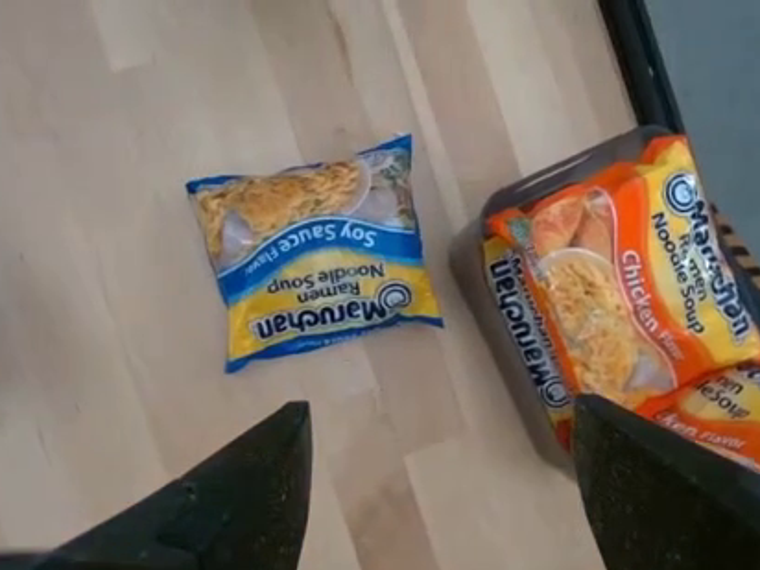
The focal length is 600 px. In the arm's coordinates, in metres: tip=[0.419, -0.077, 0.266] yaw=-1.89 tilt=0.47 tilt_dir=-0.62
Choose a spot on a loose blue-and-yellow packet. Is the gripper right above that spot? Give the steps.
Loose blue-and-yellow packet: at (312, 249)
Spot straight below the gripper: (336, 397)
Offset right in the picture ~ -0.018 m
Offset up in the picture ~ 0.084 m
Picture right, in the arm's axes = (cos(yaw), sin(yaw)) = (cos(-1.89), sin(-1.89)) = (-0.314, -0.949)
Picture up, in the arm's axes = (-sin(yaw), cos(yaw)) = (0.949, -0.314)
Move = offset right * picture right + offset up * picture up = -0.018 * (-0.314, -0.949) + 0.084 * (0.949, -0.314) = (0.085, -0.009) m
Goal = tip + move = (0.419, -0.077) + (0.085, -0.009) = (0.504, -0.086) m
Distance to move = sqrt(0.085**2 + (-0.009)**2) = 0.085 m
Lined up (within 0.02 m)? 0.085 >= 0.02, so no
